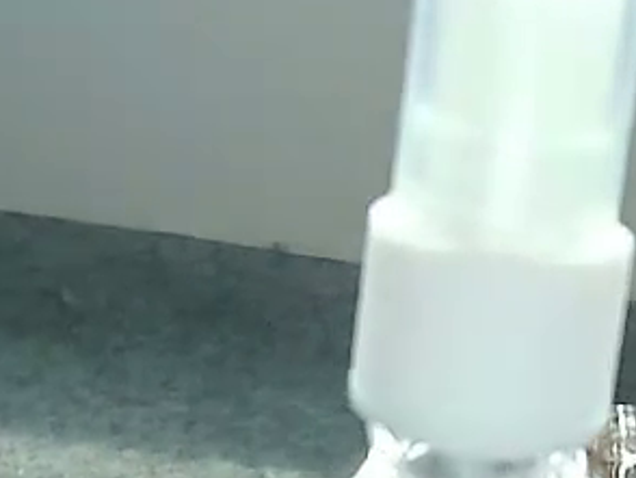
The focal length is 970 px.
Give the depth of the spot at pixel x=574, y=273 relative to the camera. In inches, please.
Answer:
3.0 in.
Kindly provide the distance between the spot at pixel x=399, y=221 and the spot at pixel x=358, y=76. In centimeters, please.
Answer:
41.1 cm.
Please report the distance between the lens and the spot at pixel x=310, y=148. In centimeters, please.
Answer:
50.2 cm.
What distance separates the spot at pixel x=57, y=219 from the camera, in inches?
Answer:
20.8 in.
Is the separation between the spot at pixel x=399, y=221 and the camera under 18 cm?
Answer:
Yes.
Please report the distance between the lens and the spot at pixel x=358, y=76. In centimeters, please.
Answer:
48.3 cm.
